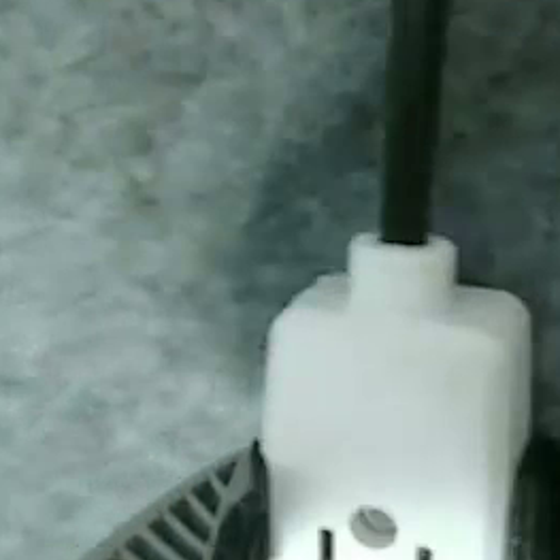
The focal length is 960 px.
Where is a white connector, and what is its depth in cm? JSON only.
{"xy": [397, 416], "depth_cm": 11.4}
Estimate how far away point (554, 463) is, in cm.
12.1
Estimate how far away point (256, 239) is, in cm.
14.0
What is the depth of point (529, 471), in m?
0.119
